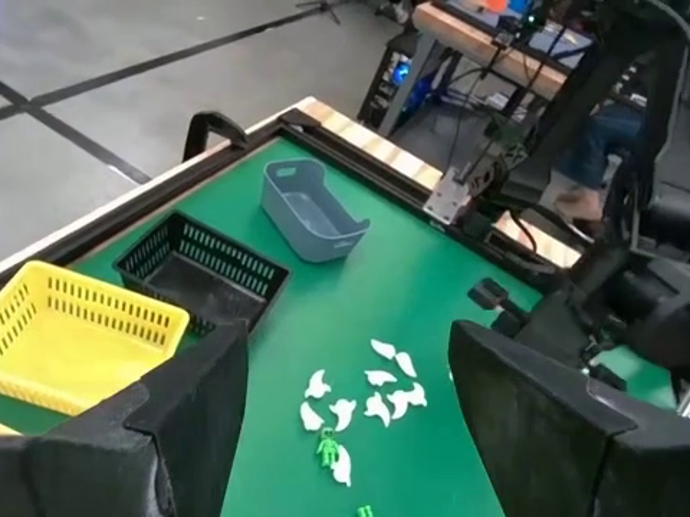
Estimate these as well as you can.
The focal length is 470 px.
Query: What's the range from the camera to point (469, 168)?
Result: 744 millimeters
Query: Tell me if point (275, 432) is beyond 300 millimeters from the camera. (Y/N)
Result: Y
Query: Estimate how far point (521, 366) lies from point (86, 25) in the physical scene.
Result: 3095 millimeters
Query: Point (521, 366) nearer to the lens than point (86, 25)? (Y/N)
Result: Y
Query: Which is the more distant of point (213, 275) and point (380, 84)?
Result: point (380, 84)
